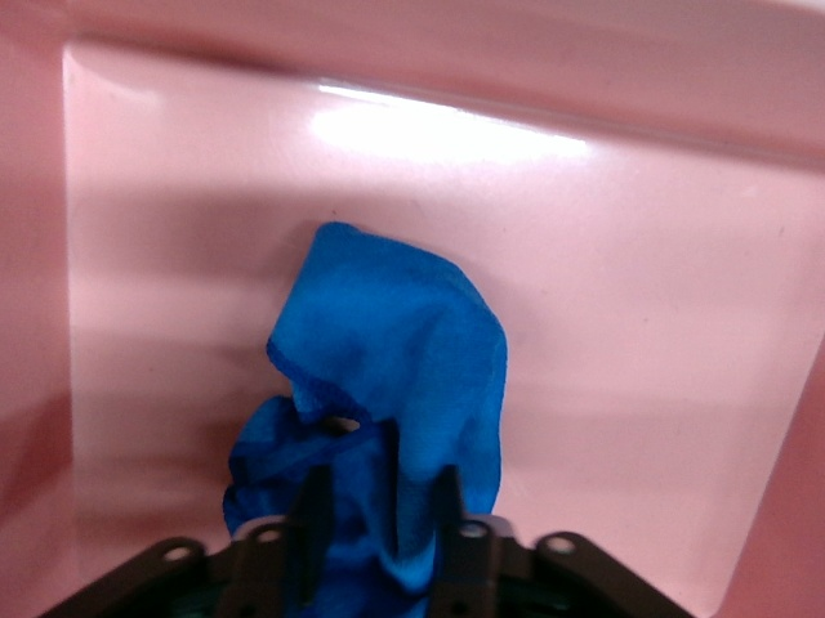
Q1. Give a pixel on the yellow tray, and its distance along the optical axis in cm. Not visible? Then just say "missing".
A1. missing

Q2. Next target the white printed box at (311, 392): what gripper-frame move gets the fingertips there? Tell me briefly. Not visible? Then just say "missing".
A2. missing

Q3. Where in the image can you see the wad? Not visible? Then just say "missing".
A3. (387, 386)

